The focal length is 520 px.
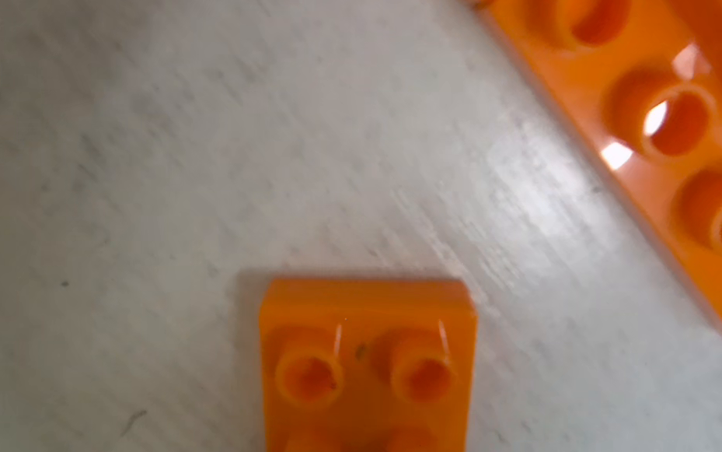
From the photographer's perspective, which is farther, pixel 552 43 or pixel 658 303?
pixel 658 303

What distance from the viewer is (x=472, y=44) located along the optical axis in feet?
0.229

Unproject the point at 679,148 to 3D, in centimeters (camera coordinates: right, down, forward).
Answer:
(3.9, -0.9, 6.3)

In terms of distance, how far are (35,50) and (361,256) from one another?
0.052 m

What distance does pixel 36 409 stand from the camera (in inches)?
3.49

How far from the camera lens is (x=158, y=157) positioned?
75 mm

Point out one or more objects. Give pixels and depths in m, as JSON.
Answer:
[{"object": "lone orange brick", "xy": [366, 399], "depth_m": 0.078}]

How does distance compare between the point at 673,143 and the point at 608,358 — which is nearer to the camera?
the point at 673,143

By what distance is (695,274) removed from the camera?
7.1cm

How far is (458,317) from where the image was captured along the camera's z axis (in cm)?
7.5

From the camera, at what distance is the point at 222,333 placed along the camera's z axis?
0.084m

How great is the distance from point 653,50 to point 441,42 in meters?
0.025

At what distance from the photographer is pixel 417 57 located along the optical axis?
2.77 inches

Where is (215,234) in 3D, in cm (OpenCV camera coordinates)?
(-2.2, 0.1, 7.9)

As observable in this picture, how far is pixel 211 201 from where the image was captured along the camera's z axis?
3.03 inches
